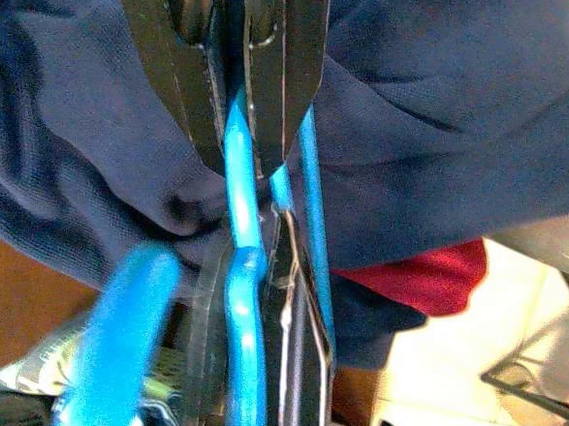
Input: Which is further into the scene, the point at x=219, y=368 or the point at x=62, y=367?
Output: the point at x=62, y=367
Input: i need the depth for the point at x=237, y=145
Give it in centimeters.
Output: about 7.9 cm
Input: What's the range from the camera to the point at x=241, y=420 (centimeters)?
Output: about 8.3 cm
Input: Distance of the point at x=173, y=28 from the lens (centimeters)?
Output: about 6.2 cm
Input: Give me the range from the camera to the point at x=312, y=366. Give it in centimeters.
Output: about 8.7 cm
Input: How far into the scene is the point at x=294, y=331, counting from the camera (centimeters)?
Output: about 8.5 cm
